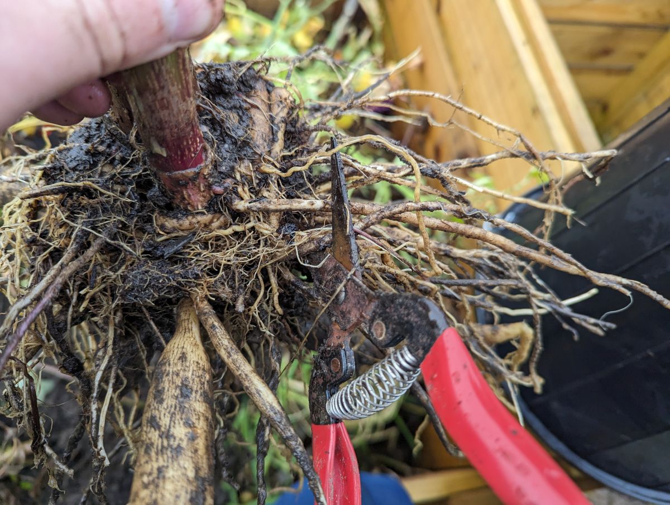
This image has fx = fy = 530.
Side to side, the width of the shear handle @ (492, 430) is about 2 cm.
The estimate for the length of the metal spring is 4 cm.
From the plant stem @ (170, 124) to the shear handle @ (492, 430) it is 15 cm.
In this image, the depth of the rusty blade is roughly 20 cm.
